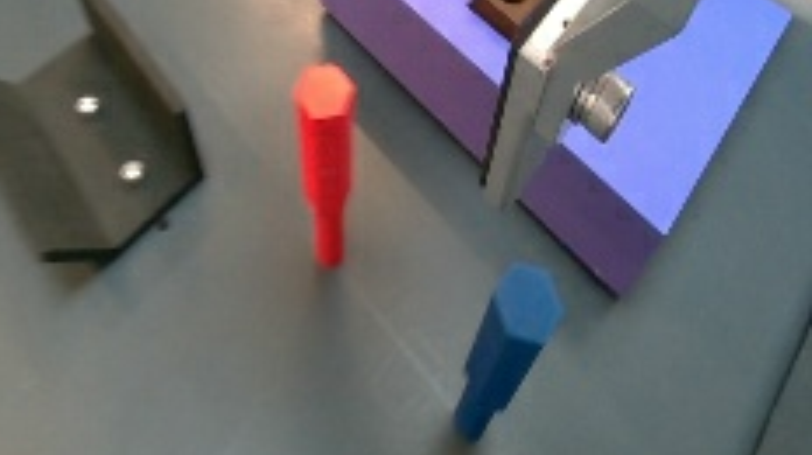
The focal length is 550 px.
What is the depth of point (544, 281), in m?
0.181
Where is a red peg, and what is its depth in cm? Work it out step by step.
Location: (323, 96)
Opposite edges: (302, 164), (348, 164)
Apparent size = 348 - 302 = 46 px
Physical size ≈ 1.9 cm
Distance from the camera = focal length × physical size / apparent size = 550 × 1.9 / 46 = 22.7 cm
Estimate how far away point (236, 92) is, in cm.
34.5
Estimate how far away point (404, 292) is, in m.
0.288
